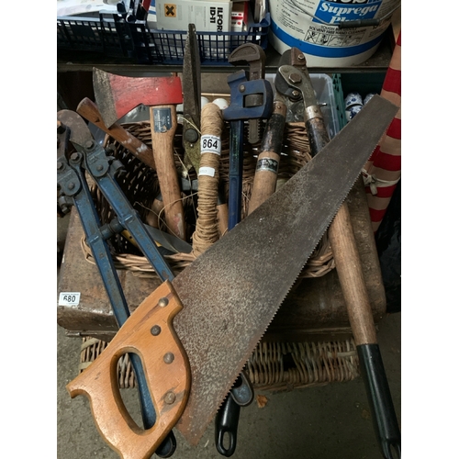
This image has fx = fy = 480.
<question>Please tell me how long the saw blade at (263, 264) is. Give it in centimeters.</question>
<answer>Looks like 57.9 centimeters.</answer>
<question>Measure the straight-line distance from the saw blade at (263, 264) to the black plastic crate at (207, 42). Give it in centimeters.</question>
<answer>It's about 63.4 centimeters.</answer>
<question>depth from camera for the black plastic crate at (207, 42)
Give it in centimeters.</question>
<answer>About 111.7 centimeters from the camera.</answer>
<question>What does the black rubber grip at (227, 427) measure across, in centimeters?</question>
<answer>Close to 3.3 centimeters.</answer>
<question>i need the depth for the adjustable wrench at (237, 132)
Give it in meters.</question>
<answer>Maybe 0.838 meters.</answer>
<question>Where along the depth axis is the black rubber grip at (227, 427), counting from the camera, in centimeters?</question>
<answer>The depth is 70.6 centimeters.</answer>
